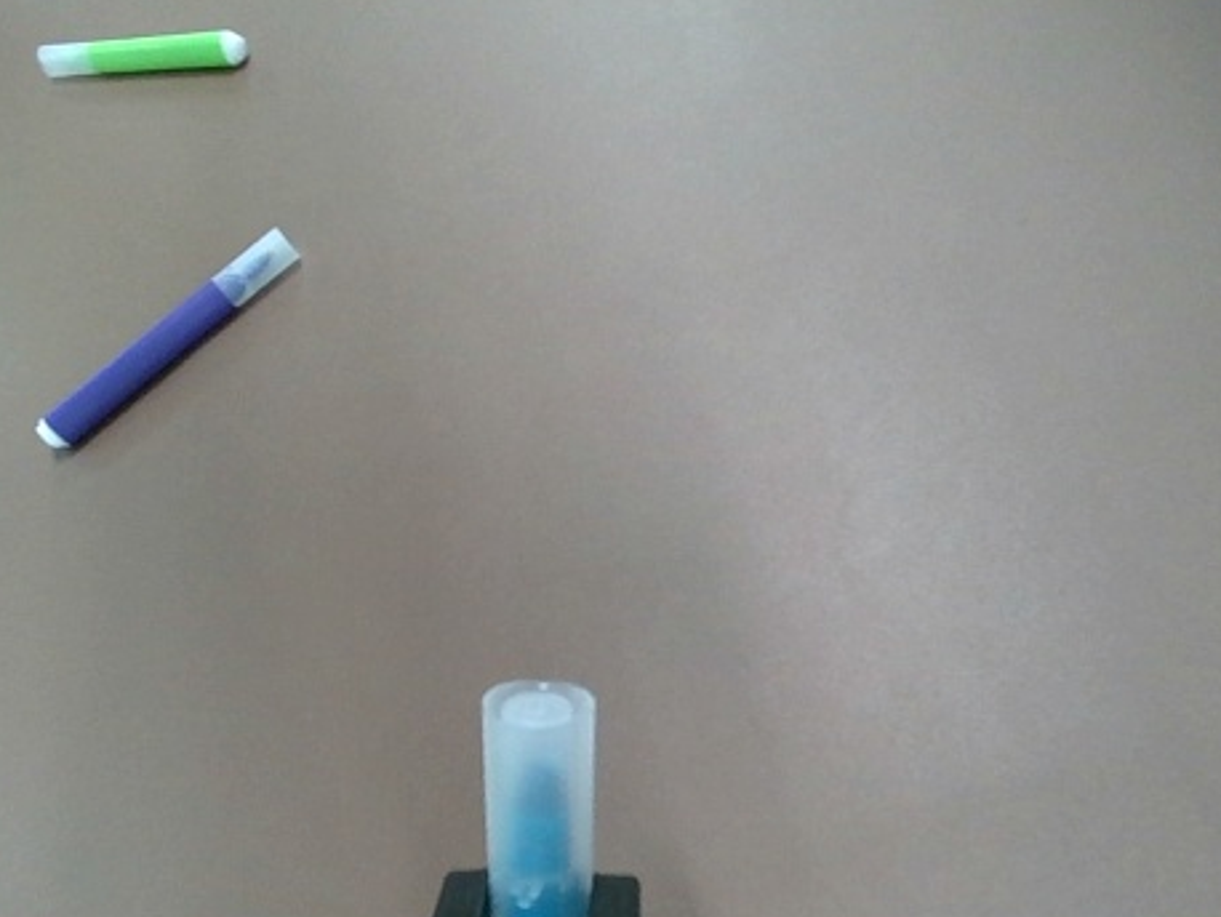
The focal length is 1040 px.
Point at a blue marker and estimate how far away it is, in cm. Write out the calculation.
Pixel: (211, 307)
Endpoints: (45, 443), (287, 242)
Size in the image = sqrt((287 - 45)^2 + (443 - 242)^2) = 315 px
Physical size ≈ 13.0 cm
Distance = focal length * physical size / size in the image = 1040 * 13.0 / 315 = 42.9 cm
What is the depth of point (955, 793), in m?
0.28
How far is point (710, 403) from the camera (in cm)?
35.2
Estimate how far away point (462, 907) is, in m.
0.15
